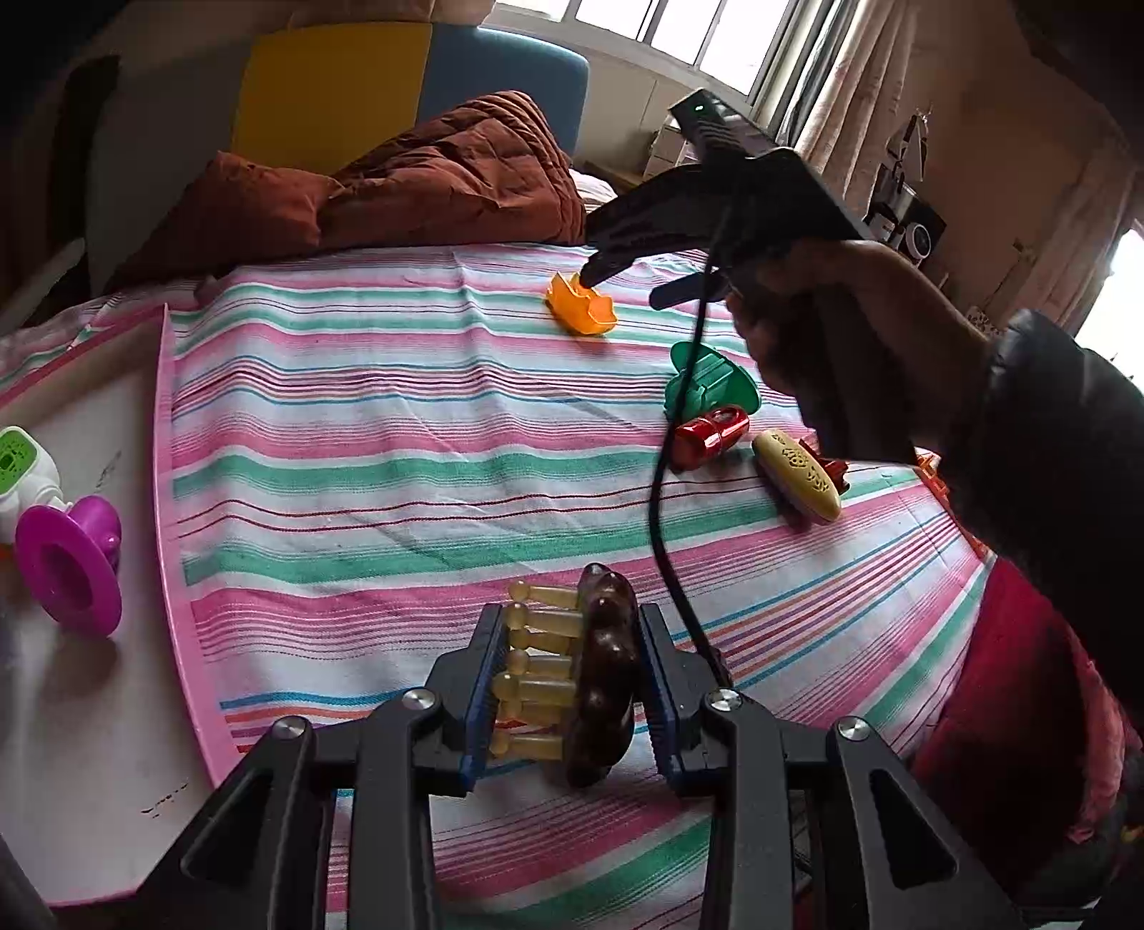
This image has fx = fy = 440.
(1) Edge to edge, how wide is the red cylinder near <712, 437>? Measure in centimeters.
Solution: 2.4
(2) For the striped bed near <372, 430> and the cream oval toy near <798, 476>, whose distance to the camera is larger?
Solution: cream oval toy
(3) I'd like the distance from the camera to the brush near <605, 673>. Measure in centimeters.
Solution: 9.1
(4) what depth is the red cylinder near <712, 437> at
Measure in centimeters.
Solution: 23.4
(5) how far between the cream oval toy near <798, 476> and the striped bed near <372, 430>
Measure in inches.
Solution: 9.2
